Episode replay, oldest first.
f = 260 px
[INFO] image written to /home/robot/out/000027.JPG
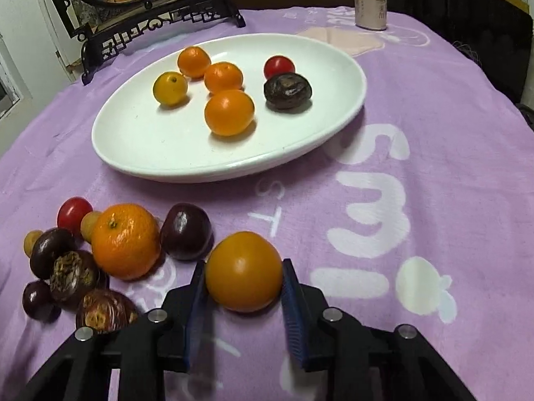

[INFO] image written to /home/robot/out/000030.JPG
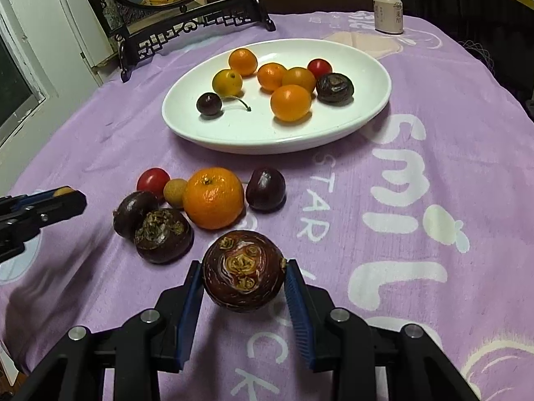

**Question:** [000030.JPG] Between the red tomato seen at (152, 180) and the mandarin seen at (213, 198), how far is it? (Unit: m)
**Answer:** 0.070 metres

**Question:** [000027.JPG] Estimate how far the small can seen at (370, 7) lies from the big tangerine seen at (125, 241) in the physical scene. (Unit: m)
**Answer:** 0.515 metres

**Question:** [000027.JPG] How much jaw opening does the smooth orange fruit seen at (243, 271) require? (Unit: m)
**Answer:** 0.034 metres

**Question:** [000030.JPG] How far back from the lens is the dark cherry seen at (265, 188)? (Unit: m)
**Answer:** 0.174 metres

